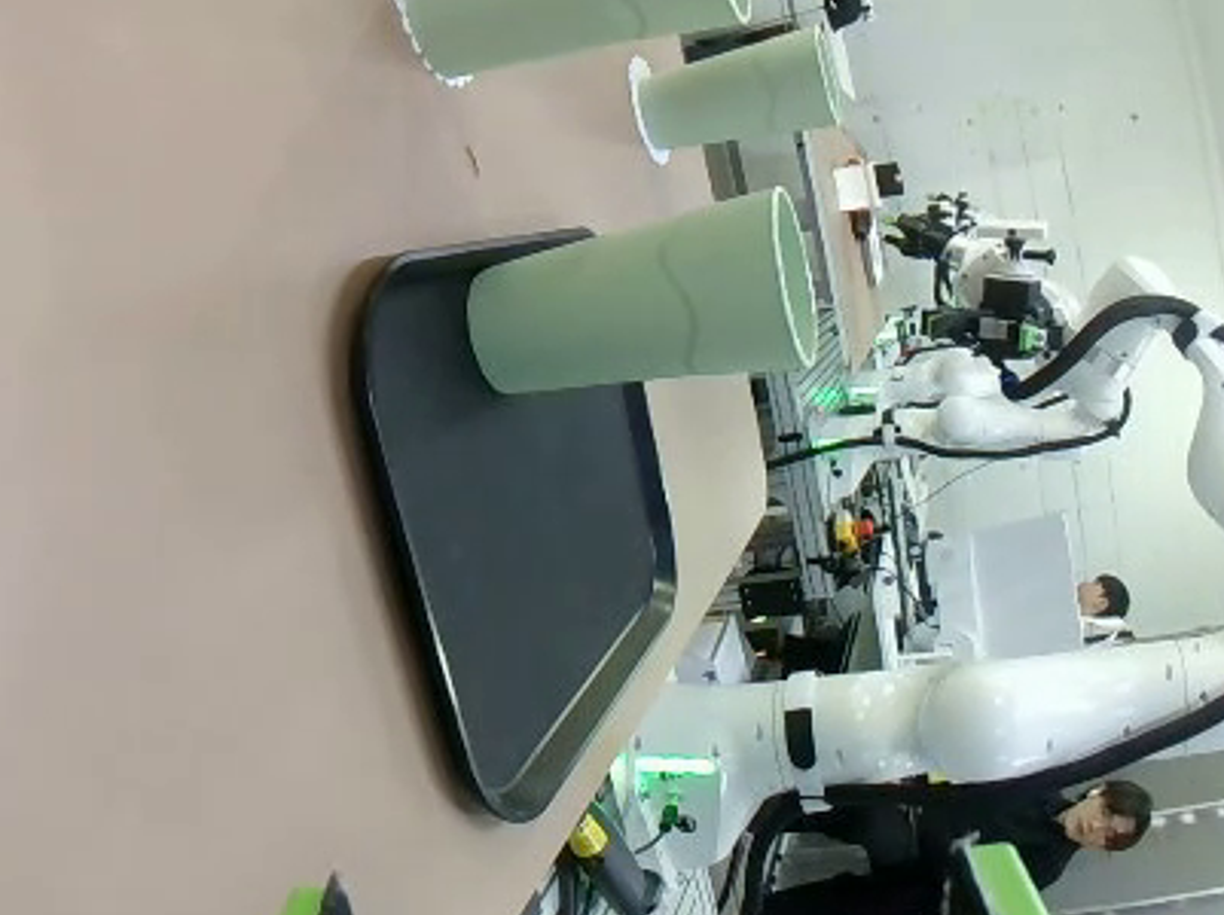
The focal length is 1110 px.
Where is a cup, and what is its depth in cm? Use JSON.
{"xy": [688, 294], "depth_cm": 48.6}
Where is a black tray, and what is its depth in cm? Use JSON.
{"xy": [526, 498], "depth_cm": 57.0}
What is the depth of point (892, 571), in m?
2.79
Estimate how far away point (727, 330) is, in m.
0.49
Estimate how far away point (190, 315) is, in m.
0.34
